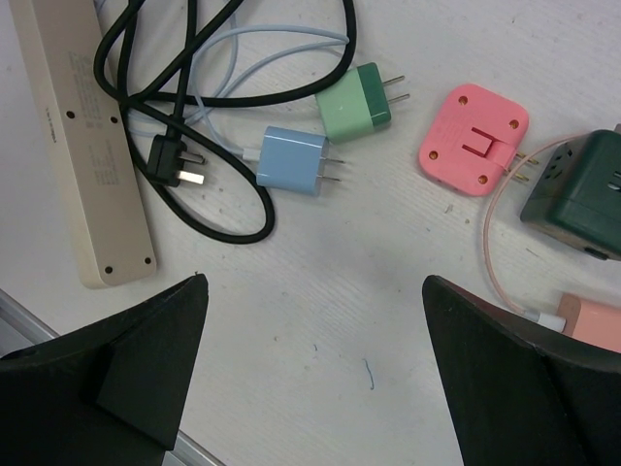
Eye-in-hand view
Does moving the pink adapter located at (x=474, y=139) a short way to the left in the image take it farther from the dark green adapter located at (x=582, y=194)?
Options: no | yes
yes
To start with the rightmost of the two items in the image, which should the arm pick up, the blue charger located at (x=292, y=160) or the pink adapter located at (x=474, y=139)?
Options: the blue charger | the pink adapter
the pink adapter
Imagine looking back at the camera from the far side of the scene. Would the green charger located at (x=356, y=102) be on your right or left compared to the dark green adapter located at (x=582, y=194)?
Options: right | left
right
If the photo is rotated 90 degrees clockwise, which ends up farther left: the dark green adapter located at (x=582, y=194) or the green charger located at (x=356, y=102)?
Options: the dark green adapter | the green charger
the dark green adapter
